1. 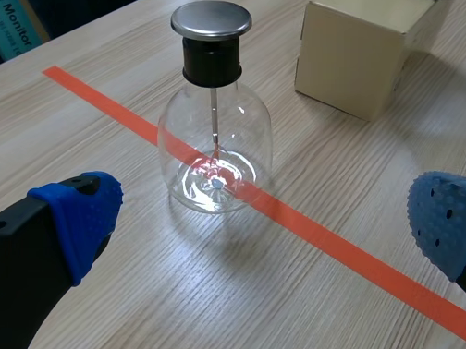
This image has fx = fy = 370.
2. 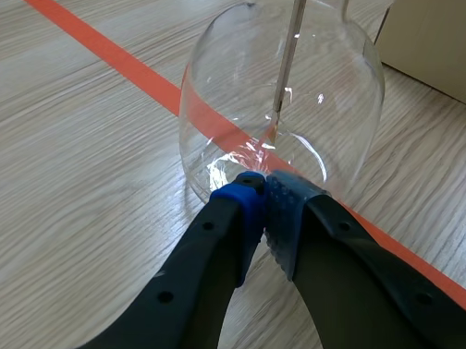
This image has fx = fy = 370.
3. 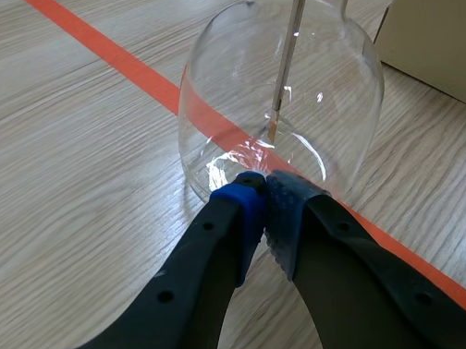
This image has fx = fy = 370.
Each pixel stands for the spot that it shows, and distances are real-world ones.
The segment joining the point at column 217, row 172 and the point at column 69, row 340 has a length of 3.7in.
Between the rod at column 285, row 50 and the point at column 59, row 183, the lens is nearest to the rod at column 285, row 50.
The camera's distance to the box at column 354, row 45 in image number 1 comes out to 13.3in.
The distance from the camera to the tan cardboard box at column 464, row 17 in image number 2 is 9.2in.
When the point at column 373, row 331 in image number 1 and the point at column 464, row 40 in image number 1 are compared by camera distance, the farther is the point at column 464, row 40 in image number 1.
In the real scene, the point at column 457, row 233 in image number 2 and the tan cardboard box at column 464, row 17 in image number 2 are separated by 5.7in, point to point.
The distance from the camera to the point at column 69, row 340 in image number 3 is 6.0in.
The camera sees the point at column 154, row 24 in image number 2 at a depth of 12.2in.
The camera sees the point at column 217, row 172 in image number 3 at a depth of 6.2in.
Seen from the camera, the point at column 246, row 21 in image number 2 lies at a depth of 5.3in.
